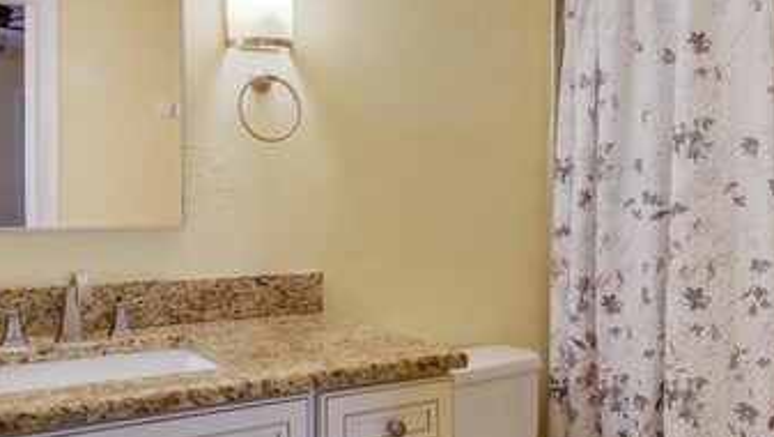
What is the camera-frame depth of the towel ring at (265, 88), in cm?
189.6
